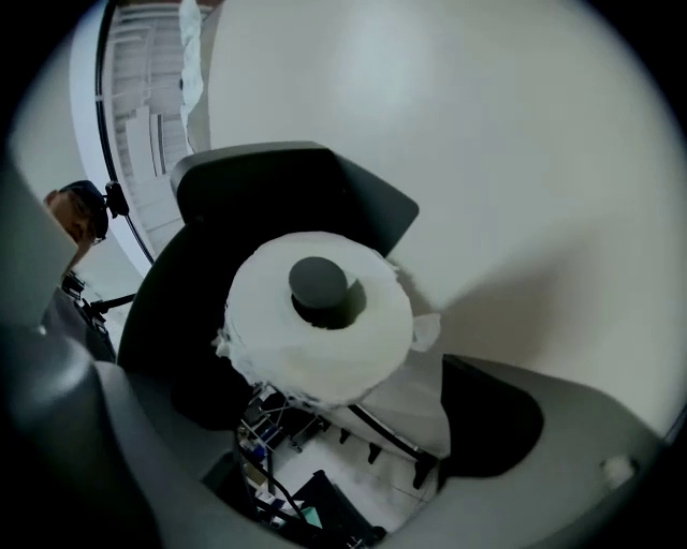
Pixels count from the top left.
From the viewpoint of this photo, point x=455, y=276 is 10.1 cm away.
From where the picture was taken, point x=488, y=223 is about 7.5 cm away.
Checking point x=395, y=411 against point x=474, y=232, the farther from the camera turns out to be point x=395, y=411.
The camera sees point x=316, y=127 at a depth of 10.1 cm.
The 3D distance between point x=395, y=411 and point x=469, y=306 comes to 20.9 cm.
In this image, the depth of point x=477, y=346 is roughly 10.9 cm.
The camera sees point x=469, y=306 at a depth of 10.3 cm.
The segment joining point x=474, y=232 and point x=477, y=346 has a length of 9.8 cm.
